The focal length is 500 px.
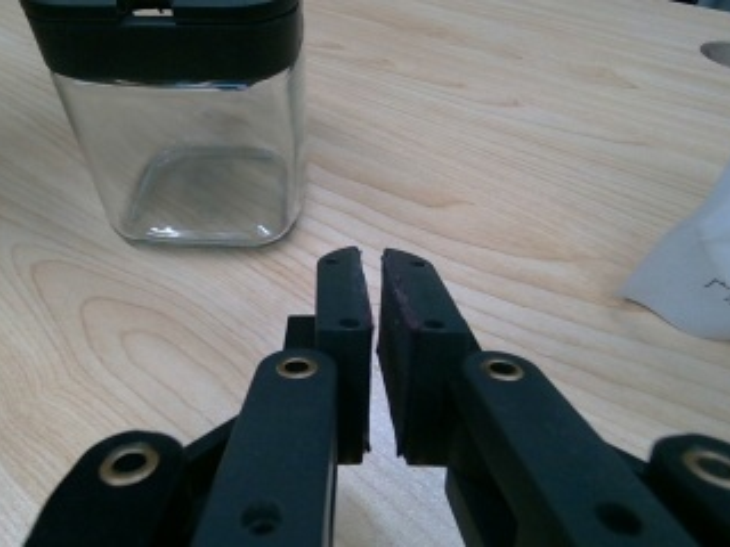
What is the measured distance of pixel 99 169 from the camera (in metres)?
0.154

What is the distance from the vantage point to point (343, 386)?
0.076 metres

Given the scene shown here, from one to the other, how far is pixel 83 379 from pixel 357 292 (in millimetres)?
102

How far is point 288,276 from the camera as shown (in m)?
0.174

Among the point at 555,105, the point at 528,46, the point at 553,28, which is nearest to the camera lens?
the point at 555,105

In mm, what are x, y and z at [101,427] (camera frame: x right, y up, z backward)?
(-72, -42, -130)

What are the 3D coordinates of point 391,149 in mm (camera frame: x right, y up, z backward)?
(12, 58, -234)

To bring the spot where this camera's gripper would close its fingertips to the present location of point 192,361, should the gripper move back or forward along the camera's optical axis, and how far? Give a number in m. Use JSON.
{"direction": "forward", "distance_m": 0.035}

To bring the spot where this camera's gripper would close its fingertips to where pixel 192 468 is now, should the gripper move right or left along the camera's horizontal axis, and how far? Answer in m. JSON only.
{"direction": "left", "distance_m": 0.022}

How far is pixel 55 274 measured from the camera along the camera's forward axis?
0.167 meters

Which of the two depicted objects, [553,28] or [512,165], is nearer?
[512,165]

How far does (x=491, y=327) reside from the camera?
0.164 metres

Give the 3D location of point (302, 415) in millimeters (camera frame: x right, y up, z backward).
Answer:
(-8, -18, -61)

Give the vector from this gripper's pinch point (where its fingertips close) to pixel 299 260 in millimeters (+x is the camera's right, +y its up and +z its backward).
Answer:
(-25, 11, -67)

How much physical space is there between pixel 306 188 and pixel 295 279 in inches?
2.05

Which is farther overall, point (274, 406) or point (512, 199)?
point (512, 199)

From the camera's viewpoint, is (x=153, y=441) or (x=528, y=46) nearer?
(x=153, y=441)

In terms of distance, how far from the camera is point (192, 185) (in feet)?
0.522

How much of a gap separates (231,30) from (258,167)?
0.144 ft

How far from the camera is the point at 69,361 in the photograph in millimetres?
144

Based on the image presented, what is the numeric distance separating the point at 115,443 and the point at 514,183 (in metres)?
0.197

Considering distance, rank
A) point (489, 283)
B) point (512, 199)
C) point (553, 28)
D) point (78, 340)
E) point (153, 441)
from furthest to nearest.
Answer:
point (553, 28) → point (512, 199) → point (489, 283) → point (78, 340) → point (153, 441)

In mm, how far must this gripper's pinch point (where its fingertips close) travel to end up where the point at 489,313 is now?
69

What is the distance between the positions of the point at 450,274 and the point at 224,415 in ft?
0.299

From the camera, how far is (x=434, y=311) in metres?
0.081

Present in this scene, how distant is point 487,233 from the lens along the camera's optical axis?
196 mm

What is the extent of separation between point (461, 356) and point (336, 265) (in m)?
0.032
